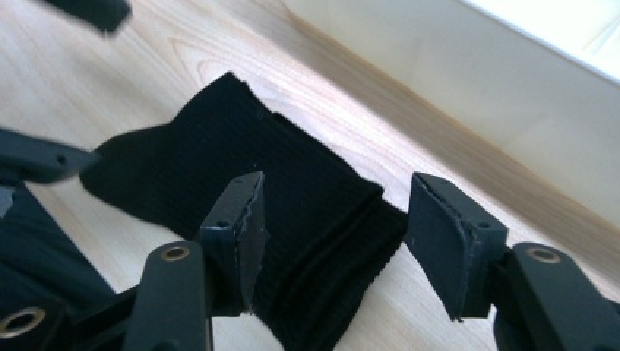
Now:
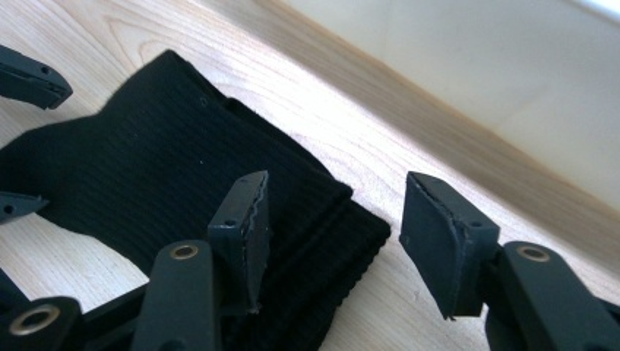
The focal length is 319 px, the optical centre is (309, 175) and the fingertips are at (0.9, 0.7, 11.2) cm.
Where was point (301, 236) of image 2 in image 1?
[337, 228]
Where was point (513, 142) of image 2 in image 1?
[518, 159]
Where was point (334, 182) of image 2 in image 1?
[365, 185]
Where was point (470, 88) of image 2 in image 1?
[482, 112]
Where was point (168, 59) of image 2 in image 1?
[229, 78]
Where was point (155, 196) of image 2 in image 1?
[216, 191]
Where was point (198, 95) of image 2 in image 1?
[255, 110]
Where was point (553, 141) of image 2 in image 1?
[551, 159]
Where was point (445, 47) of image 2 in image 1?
[462, 79]
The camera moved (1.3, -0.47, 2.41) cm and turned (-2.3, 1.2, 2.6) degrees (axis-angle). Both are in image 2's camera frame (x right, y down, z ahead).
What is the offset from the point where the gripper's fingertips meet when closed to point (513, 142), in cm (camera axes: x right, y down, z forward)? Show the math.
Match in image 1: (518, 159)
Lens distortion: small
Corrected for the turn = (518, 159) rotated by (2.3, -1.2, -2.6) degrees = (508, 137)
Parallax in x = 508 − 513 = -5 px, too small to triangulate
Estimated depth ≈ 13.3 cm
Right of the camera = (x − centre x) × depth ÷ focal length = (513 − 309) × 13.3 ÷ 319 = 8.5 cm
Down from the camera = (y − centre y) × depth ÷ focal length = (142 − 175) × 13.3 ÷ 319 = -1.4 cm
Offset = (right, down, depth) − fingertips = (8.5, -1.4, 13.3) − (0.9, 0.7, 11.2) = (7.6, -2.1, 2.1) cm
Would closing now pinch that exact spot? no
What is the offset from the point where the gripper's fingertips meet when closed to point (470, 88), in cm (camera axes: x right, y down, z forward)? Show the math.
Match in image 1: (482, 112)
Lens distortion: small
Corrected for the turn = (482, 112) rotated by (2.3, -1.2, -2.6) degrees = (472, 92)
Parallax in y = 92 − 88 = 4 px, too small to triangulate
Estimated depth ≈ 12.2 cm
Right of the camera = (x − centre x) × depth ÷ focal length = (470 − 309) × 12.2 ÷ 319 = 6.2 cm
Down from the camera = (y − centre y) × depth ÷ focal length = (88 − 175) × 12.2 ÷ 319 = -3.3 cm
Offset = (right, down, depth) − fingertips = (6.2, -3.3, 12.2) − (0.9, 0.7, 11.2) = (5.3, -4.0, 1.0) cm
Would closing now pinch that exact spot? no
